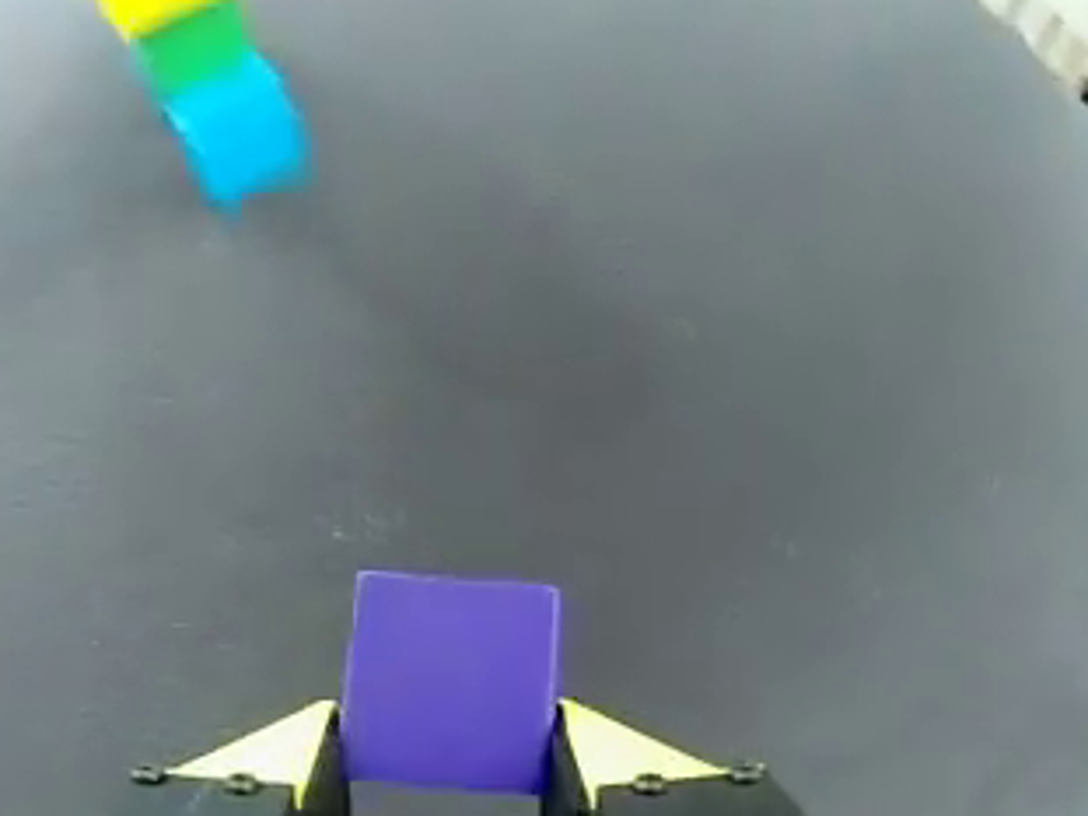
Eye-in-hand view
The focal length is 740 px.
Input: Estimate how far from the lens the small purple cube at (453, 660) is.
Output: about 10.4 cm
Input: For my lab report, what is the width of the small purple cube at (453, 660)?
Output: about 3.1 cm
